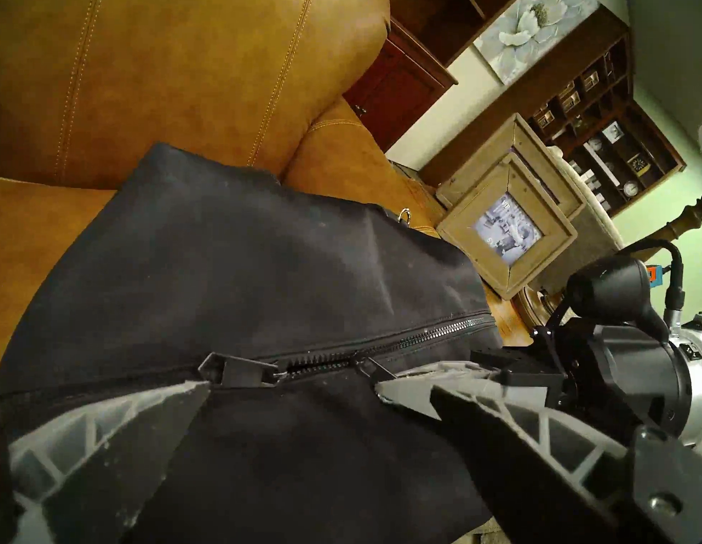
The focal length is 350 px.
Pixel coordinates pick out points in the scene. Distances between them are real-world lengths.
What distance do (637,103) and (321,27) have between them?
14.340ft

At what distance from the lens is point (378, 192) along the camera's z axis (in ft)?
2.122

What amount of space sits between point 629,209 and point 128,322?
4.882 meters

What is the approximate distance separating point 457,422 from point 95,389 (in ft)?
0.357

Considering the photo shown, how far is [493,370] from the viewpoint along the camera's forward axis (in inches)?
7.32

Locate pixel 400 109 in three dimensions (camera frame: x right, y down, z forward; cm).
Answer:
(27.3, -87.3, 187.9)

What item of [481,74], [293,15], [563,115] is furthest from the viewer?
[563,115]

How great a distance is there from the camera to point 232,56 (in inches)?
18.19

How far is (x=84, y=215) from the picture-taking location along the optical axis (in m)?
0.375

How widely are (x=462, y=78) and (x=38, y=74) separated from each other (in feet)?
9.108

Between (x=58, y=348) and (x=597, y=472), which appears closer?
(x=597, y=472)

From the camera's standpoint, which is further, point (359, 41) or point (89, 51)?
point (359, 41)

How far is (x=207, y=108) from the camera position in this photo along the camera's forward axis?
48.0cm

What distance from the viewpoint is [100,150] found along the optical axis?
414mm

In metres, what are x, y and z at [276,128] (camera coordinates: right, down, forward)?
(-0.124, -0.248, 0.587)

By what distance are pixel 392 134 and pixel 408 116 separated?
0.424 feet

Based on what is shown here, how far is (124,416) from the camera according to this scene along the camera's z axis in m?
0.070

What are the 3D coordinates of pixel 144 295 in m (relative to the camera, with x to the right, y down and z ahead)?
(-0.072, 0.008, 0.113)

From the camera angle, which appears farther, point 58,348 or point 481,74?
point 481,74

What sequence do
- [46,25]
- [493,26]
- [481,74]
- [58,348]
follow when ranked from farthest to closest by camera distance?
[481,74] → [493,26] → [46,25] → [58,348]

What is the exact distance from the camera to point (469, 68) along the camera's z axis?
245.7 cm

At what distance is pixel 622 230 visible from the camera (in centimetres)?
372.9

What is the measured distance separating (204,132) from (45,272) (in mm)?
301
